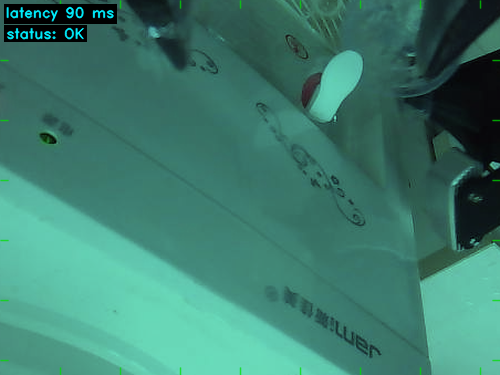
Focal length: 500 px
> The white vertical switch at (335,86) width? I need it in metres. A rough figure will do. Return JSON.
{"estimate_m": 0.02}
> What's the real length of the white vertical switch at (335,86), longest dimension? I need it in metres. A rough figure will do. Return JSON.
{"estimate_m": 0.04}
